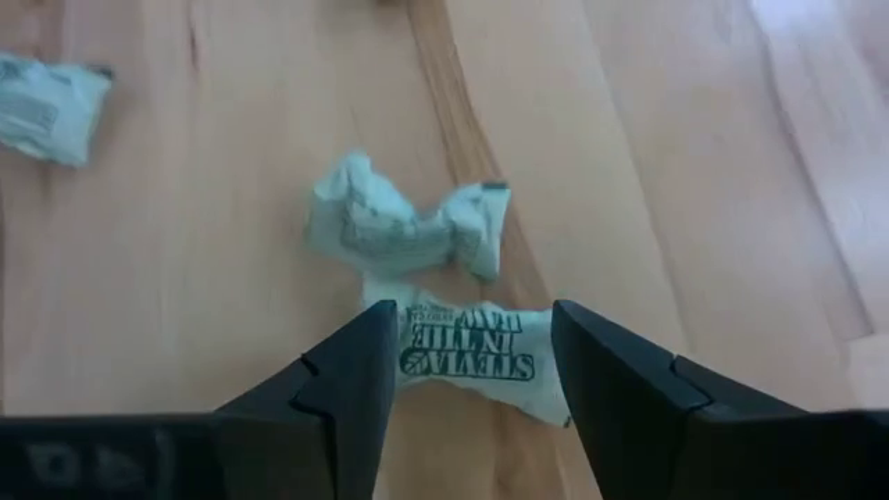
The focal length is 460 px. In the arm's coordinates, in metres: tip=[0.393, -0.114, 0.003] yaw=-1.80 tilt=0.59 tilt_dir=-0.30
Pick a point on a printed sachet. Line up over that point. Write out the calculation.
Printed sachet: at (466, 356)
Where the gripper would land: (482, 326)
Error right in the picture ≈ -0.004 m
Error up in the picture ≈ -0.007 m
Picture right, in the arm's axes = (cos(yaw), sin(yaw)) = (cos(-1.80), sin(-1.80)) = (-0.227, -0.974)
Picture up, in the arm's axes = (-sin(yaw), cos(yaw)) = (0.974, -0.227)
Move = error right × picture right + error up × picture up = -0.004 × (-0.227, -0.974) + (-0.007) × (0.974, -0.227) = (-0.006, 0.005) m
Target = tip + move = (0.393, -0.114) + (-0.006, 0.005) = (0.387, -0.109) m
Length of the move = √((-0.006)² + 0.005²) = 0.008 m
Lined up to begin with (within 0.02 m)? 0.008 < 0.02, so yes
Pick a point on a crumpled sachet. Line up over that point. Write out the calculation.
Crumpled sachet: at (403, 221)
Where the gripper would land: (482, 326)
Error right in the picture ≈ -0.019 m
Error up in the picture ≈ 0.026 m
Picture right, in the arm's axes = (cos(yaw), sin(yaw)) = (cos(-1.80), sin(-1.80)) = (-0.227, -0.974)
Picture up, in the arm's axes = (-sin(yaw), cos(yaw)) = (0.974, -0.227)
Move = error right × picture right + error up × picture up = -0.019 × (-0.227, -0.974) + 0.026 × (0.974, -0.227) = (0.030, 0.013) m
Target = tip + move = (0.393, -0.114) + (0.030, 0.013) = (0.423, -0.101) m
Length of the move = √(0.030² + 0.013²) = 0.033 m
Lined up to begin with (within 0.02 m)? 0.033 ≥ 0.02, so no
